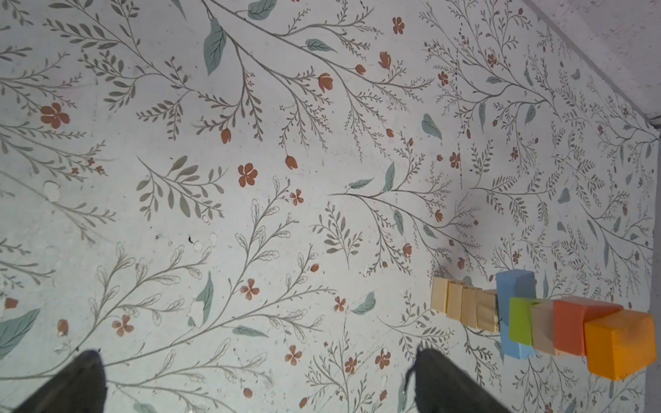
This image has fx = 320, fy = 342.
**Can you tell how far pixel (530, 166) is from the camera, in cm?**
45.8 cm

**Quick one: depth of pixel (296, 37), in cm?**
26.0 cm

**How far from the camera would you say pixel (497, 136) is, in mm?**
419 mm

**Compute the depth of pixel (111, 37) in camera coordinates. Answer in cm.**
17.9 cm

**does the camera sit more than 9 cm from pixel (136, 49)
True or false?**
true

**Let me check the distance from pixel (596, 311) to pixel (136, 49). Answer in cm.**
34.0 cm

